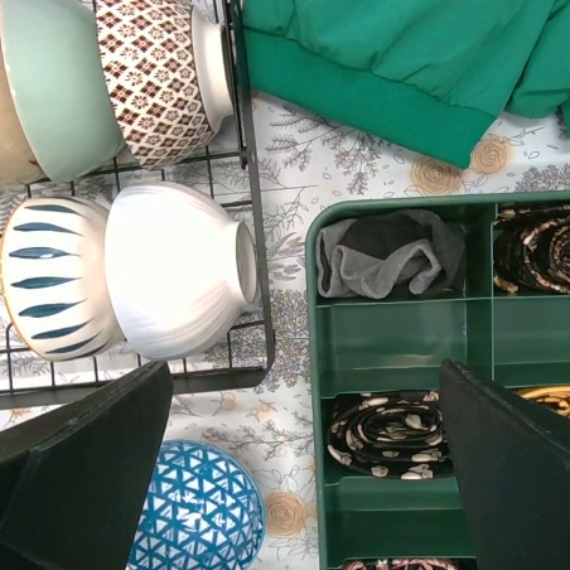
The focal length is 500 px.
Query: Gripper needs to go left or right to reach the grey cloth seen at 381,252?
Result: right
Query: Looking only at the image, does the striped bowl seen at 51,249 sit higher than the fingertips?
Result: Yes
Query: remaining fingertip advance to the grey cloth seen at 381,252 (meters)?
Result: 0.169
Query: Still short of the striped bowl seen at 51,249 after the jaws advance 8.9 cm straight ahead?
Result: Yes
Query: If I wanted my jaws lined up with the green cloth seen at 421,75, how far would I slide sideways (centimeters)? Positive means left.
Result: -7.6
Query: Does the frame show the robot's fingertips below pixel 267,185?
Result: Yes
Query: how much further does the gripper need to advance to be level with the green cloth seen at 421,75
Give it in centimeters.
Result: 25.0
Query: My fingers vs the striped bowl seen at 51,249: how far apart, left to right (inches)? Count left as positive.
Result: 5.8
